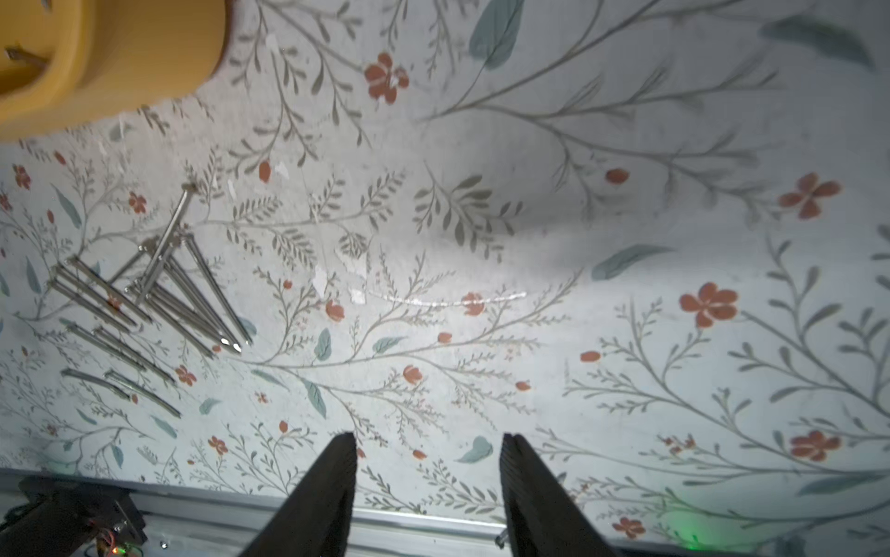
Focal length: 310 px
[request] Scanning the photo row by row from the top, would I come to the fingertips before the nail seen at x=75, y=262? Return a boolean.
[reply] false
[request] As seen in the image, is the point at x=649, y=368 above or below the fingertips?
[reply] above
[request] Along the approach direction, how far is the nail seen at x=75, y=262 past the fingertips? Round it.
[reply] 15 centimeters
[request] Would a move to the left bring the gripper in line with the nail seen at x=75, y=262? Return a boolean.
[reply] true
